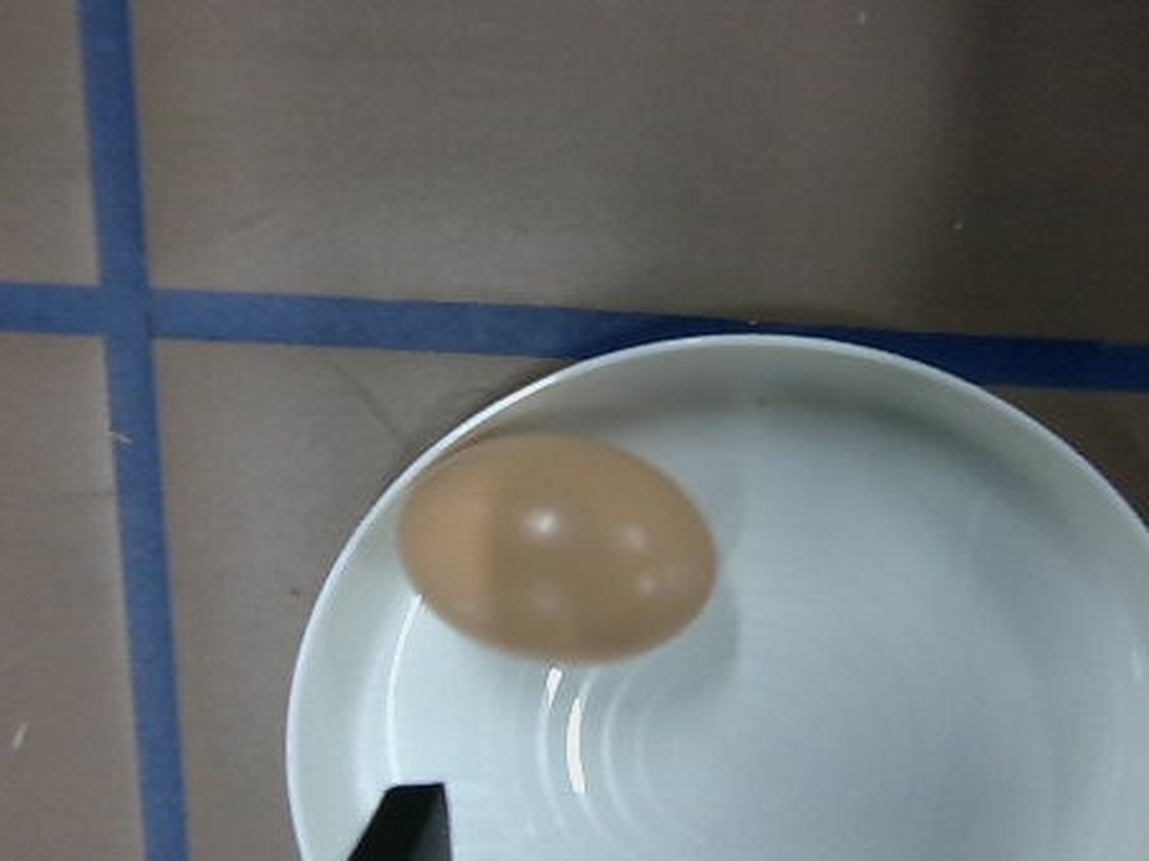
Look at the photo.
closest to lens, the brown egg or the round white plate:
brown egg
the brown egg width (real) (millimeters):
41
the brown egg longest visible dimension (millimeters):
58
